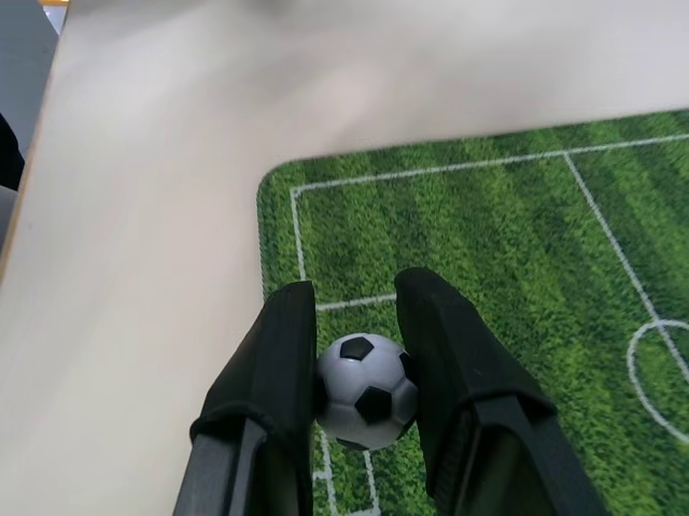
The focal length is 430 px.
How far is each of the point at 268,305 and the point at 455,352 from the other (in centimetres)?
3.7

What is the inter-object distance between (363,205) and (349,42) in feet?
0.314

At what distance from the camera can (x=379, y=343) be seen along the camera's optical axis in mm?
81

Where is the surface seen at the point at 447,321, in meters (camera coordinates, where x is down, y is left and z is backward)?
(0.011, -0.019, -0.073)

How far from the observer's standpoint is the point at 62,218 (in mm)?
153

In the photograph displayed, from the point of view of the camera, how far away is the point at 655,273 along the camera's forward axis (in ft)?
0.467

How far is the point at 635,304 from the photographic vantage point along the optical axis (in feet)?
0.451

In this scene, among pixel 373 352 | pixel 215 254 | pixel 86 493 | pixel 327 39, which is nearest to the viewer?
pixel 373 352

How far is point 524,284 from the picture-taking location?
5.64 inches

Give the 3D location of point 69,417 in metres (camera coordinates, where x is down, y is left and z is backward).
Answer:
(0.047, 0.080, -0.124)

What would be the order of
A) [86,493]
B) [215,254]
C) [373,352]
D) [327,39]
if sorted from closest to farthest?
1. [373,352]
2. [86,493]
3. [215,254]
4. [327,39]

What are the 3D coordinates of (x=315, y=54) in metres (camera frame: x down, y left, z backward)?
(-0.096, 0.011, -0.200)

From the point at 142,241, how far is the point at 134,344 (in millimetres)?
37

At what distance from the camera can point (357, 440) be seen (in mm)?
79

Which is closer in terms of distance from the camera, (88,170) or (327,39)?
(88,170)

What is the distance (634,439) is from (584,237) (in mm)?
67

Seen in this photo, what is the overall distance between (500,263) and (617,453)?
65 millimetres

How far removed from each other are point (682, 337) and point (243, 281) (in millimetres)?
141

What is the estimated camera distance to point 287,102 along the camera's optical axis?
185mm

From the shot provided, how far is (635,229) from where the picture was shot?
0.495 ft

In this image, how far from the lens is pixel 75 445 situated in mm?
122

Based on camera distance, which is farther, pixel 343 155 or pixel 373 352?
pixel 343 155

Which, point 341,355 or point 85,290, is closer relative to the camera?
point 341,355
